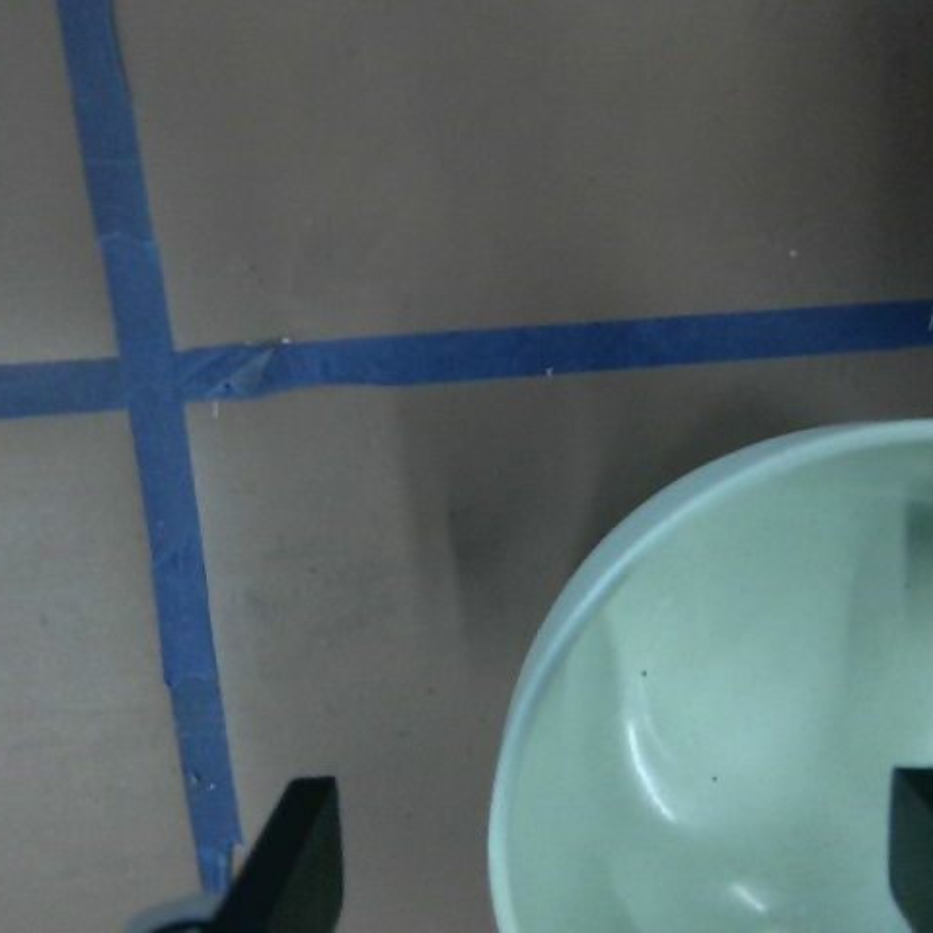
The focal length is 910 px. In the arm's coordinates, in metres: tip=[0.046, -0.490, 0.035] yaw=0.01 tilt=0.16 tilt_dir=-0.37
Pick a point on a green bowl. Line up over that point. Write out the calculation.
Green bowl: pixel (850, 700)
Where the gripper would land: (582, 729)
Gap right in the image ≈ 0.064 m
Gap up in the image ≈ -0.005 m, ignoring height (the point only appears above the landing spot because of the viewpoint)
Image right, in the arm's axes = (cos(yaw), sin(yaw)) = (cos(0.01), sin(0.01)) = (1.000, 0.010)
Image up, in the arm's axes = (-sin(yaw), cos(yaw)) = (-0.010, 1.000)
Move = gap right * image right + gap up * image up = 0.064 * (1.000, 0.010) + (-0.005) * (-0.010, 1.000) = (0.064, -0.004) m
Target = tip + move = (0.046, -0.490) + (0.064, -0.004) = (0.110, -0.494) m
Distance to move = sqrt(0.064^2 + (-0.004)^2) = 0.064 m
Already lined up (within 0.02 m)? 0.064 >= 0.02, so no
